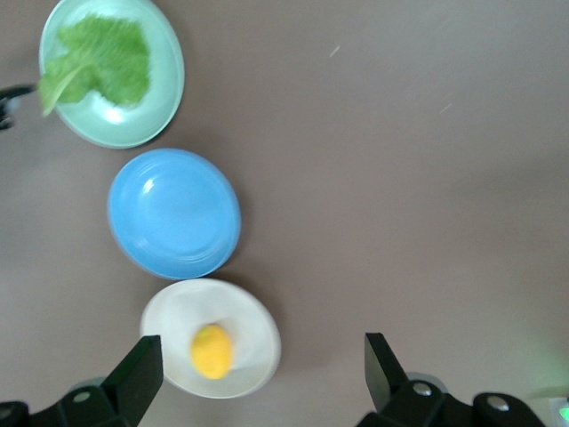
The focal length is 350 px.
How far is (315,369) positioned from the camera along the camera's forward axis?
57.2 cm

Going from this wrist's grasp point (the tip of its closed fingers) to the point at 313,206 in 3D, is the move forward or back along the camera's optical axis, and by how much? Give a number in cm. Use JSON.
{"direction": "forward", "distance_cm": 33.0}

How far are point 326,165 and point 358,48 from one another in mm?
151

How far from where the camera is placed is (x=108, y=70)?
43.5 cm

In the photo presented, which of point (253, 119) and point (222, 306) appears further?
point (222, 306)

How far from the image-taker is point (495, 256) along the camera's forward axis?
0.479 m

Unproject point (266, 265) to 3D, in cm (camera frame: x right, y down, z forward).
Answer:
(-3.1, 7.8, 52.9)

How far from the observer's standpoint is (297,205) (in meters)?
0.496

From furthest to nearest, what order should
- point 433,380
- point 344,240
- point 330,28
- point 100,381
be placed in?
1. point 100,381
2. point 433,380
3. point 344,240
4. point 330,28

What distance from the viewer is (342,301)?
53.0 centimetres

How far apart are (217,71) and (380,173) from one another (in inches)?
10.22

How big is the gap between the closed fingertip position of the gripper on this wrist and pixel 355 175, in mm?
346

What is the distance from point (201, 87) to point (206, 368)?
0.405 meters

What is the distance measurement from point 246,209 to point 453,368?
1.341 ft

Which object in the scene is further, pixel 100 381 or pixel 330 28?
pixel 100 381

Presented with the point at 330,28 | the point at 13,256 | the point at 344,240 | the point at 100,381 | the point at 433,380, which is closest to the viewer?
the point at 330,28

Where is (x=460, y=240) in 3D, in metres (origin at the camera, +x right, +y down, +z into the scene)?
(0.244, 0.036, 0.479)

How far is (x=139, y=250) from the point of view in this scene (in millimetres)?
519

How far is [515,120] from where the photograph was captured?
16.81 inches

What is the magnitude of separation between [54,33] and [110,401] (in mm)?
517

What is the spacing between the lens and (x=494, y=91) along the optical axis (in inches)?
16.57

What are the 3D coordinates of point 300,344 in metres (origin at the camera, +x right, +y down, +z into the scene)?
(0.023, 0.212, 0.561)

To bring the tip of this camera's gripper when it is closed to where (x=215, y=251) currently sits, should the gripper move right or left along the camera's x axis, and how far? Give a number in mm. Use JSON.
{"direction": "left", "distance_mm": 95}

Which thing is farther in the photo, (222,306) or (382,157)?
(222,306)

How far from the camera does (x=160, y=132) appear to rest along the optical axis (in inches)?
19.33

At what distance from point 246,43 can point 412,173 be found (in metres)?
0.277

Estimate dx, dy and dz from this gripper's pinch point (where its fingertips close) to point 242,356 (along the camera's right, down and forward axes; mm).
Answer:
(-63, 174, 403)
